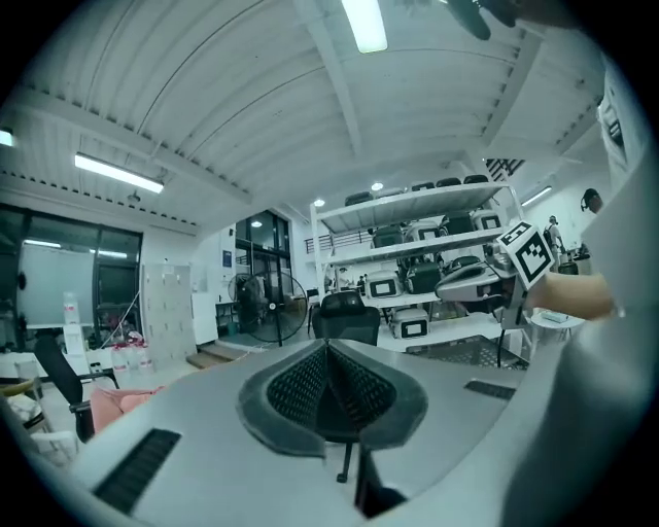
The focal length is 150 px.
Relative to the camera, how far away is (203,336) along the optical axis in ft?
7.930

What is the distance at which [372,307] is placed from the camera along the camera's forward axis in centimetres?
109.3

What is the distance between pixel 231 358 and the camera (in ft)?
6.412

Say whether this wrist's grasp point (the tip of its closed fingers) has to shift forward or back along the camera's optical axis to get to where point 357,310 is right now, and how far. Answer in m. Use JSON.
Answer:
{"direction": "forward", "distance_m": 0.975}

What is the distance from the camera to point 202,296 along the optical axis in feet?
8.578

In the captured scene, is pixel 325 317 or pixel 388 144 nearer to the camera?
pixel 325 317

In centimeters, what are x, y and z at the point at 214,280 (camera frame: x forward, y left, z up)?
(325.9, 270.2, -40.3)

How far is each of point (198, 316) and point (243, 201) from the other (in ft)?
7.771

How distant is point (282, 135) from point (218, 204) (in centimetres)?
183.0

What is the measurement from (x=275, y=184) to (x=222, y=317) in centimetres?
315.0

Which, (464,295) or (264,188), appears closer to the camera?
(464,295)

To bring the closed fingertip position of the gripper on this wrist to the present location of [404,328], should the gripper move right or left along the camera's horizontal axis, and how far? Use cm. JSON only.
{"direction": "right", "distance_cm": 64.5}

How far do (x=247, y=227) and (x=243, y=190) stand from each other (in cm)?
304.4

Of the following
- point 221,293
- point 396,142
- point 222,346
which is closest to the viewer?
point 396,142

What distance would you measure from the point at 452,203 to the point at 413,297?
1039mm

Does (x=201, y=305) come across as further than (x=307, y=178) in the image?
Yes

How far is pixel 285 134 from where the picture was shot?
1.394 m

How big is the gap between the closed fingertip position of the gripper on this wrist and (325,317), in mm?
1105

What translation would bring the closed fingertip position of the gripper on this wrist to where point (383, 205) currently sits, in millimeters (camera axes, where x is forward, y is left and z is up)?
(1132, -483, 560)

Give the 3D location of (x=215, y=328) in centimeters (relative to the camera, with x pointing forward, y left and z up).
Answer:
(270.4, 232.5, -136.8)

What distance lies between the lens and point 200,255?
301.8 cm

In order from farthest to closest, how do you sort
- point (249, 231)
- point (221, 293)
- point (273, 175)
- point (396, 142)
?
point (249, 231) > point (221, 293) > point (273, 175) > point (396, 142)

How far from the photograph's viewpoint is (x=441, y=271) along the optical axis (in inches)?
44.49

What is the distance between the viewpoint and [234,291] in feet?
12.071

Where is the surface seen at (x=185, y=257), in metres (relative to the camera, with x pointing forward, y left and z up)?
(2.671, 3.045, 0.131)

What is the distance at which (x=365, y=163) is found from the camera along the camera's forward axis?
5.742ft

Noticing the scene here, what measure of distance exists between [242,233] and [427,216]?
5.092 m
